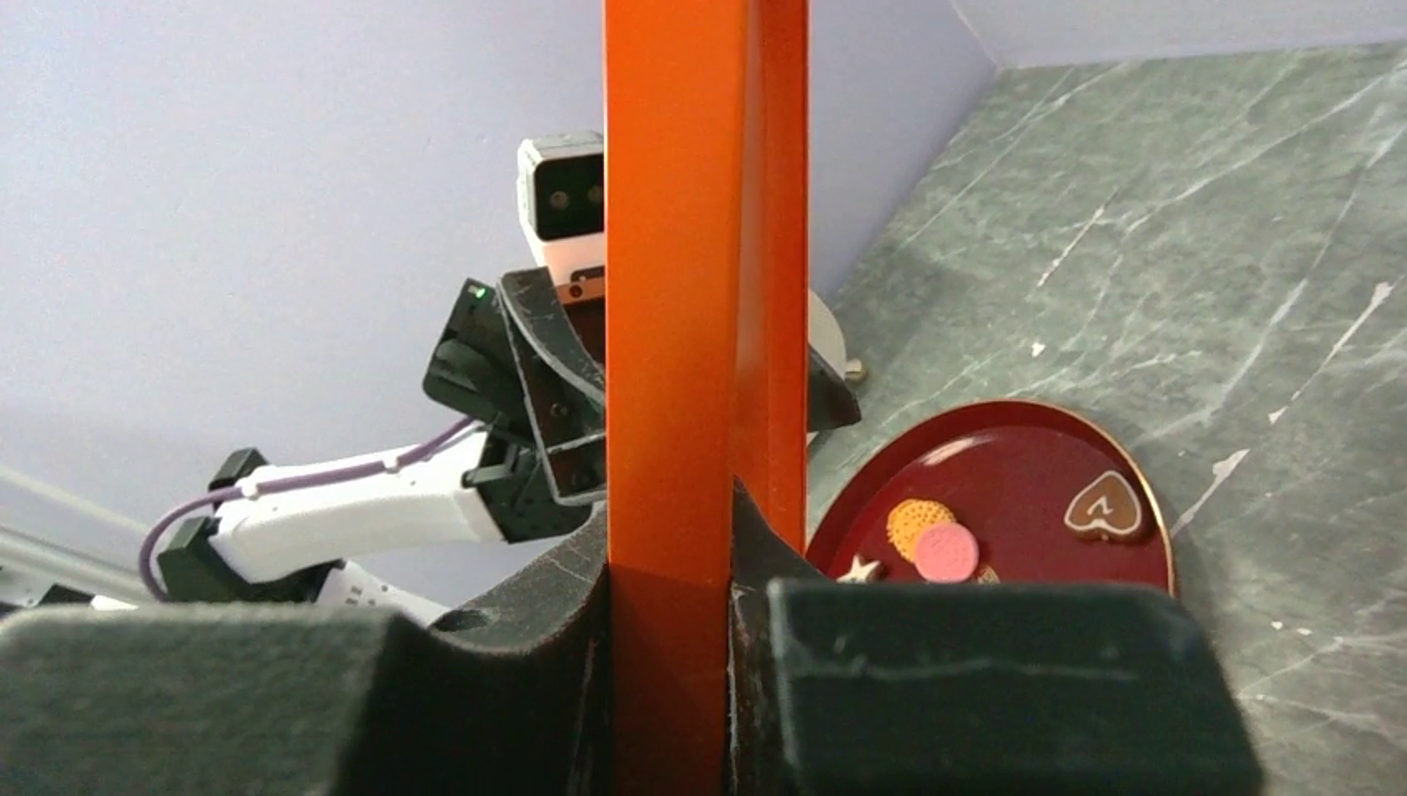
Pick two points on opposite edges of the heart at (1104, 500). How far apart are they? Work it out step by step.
True span: about 4.1 cm
Opposite edges: (1104, 473), (1104, 538)
Apparent span = 538 - 473 = 65 px
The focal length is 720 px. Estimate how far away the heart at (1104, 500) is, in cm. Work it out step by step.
Distance from the camera = focal length * true span / apparent span = 720 * 4.1 / 65 = 45.4 cm
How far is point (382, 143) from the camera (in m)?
0.690
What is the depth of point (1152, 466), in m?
0.437
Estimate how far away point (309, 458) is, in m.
0.769
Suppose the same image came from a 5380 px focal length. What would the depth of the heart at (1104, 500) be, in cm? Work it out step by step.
Distance from the camera = focal length * true span / apparent span = 5380 * 4.1 / 65 = 339.4 cm
